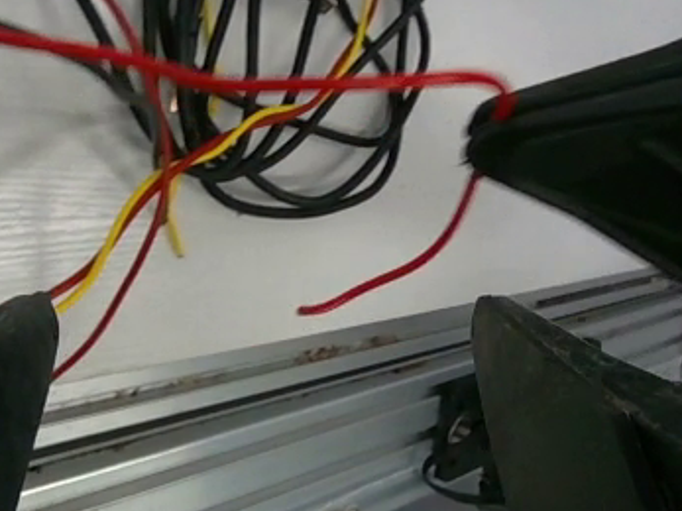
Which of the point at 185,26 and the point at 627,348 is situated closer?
the point at 185,26

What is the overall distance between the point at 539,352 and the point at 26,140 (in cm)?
21.8

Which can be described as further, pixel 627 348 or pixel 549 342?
pixel 627 348

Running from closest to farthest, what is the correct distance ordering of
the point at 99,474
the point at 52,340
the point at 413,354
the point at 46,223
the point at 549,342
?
1. the point at 549,342
2. the point at 52,340
3. the point at 46,223
4. the point at 99,474
5. the point at 413,354

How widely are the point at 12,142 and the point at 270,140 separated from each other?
0.105 m

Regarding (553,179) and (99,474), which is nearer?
(553,179)

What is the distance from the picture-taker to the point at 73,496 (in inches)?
12.75

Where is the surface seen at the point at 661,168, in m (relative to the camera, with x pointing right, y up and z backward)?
(0.069, 0.019, -0.169)

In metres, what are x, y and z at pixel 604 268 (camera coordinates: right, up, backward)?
(0.211, -0.010, -0.631)

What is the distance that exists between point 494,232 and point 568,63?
0.414 ft

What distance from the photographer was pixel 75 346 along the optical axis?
12.08 inches

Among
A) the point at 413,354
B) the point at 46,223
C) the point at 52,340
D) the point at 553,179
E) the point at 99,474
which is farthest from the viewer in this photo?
the point at 413,354

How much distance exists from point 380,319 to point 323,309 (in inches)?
1.95

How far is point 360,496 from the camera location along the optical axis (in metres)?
0.472

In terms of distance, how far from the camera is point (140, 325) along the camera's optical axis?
0.326m

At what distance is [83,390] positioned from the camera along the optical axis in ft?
1.034

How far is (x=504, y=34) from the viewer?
0.458 meters

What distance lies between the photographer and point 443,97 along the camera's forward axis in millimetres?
432

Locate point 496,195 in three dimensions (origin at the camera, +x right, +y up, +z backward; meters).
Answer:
(0.098, 0.038, -0.495)

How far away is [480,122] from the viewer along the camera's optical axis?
173 millimetres

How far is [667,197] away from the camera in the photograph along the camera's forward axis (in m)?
0.175

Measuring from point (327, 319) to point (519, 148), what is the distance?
250mm

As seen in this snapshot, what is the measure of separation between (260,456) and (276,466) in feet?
0.049
